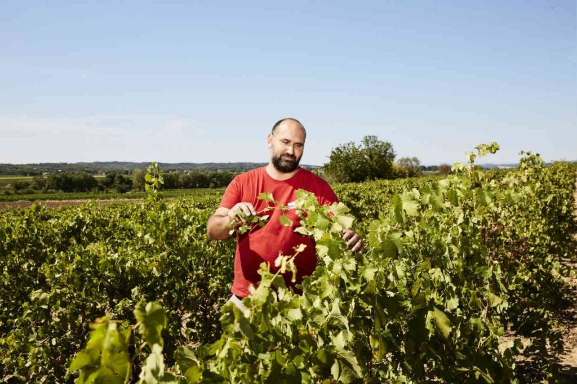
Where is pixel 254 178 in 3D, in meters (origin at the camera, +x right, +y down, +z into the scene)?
(-0.27, -0.11, 2.85)

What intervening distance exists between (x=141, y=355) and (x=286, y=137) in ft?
7.98

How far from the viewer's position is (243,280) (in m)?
2.68

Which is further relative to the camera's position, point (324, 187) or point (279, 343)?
point (324, 187)

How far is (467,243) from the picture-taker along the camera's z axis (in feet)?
7.36

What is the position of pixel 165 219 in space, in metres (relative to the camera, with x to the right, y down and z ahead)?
(-1.52, 0.34, 4.42)

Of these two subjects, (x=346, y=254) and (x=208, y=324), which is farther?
(x=208, y=324)

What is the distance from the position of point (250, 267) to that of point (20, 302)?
3614 mm

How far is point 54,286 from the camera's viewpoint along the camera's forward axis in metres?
3.36

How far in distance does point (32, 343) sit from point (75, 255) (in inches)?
48.7

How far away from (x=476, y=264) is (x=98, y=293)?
10.9 ft

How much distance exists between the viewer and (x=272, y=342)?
1.27 m

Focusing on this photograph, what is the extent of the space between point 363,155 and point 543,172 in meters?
50.4

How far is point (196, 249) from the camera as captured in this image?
159 inches

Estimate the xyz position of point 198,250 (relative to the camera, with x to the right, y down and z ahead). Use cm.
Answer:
(-102, 66, 404)

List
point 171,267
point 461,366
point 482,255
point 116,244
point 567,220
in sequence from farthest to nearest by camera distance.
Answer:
point 567,220, point 116,244, point 171,267, point 482,255, point 461,366

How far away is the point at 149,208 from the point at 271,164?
2503 millimetres

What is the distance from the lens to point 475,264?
231cm

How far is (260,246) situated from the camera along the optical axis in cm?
255

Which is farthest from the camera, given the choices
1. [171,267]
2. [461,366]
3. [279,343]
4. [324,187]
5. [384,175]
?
[384,175]

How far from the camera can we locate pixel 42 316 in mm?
3184

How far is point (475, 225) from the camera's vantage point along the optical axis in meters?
2.54

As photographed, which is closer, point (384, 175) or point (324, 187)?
point (324, 187)
